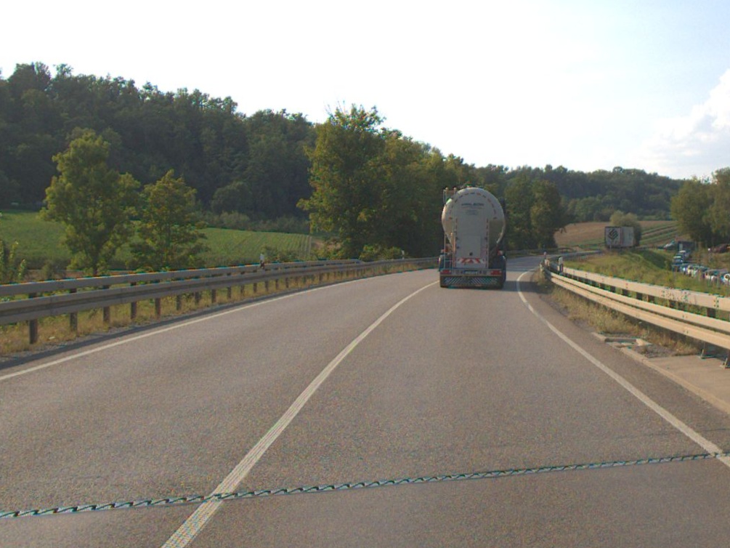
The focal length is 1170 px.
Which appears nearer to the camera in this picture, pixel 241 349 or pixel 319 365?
pixel 319 365

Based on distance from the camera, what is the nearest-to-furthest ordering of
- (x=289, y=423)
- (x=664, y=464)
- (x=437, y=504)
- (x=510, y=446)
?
(x=437, y=504) < (x=664, y=464) < (x=510, y=446) < (x=289, y=423)

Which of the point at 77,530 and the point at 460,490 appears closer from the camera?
the point at 77,530

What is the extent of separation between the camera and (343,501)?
735cm

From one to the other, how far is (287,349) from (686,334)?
6.06 metres

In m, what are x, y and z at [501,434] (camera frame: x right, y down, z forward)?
(1.17, 1.31, 10.01)

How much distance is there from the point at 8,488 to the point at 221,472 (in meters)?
1.40

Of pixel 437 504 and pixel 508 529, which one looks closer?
pixel 508 529

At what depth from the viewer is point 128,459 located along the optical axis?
346 inches

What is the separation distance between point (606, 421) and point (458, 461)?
2672 millimetres

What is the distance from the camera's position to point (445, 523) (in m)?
6.83

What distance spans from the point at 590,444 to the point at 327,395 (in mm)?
3728

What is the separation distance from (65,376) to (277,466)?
21.6 feet

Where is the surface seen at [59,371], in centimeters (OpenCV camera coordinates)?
(-376, 114, 1481)

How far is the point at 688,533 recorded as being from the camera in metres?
6.55

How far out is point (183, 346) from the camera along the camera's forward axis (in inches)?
721

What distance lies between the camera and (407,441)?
973 cm

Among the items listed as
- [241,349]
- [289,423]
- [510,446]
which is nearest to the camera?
[510,446]

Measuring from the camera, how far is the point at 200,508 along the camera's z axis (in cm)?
718

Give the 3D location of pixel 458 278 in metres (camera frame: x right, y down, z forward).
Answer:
(3.60, 0.17, 44.98)

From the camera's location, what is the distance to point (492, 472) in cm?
826

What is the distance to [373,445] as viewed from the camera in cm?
953

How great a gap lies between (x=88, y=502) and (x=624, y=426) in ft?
17.3
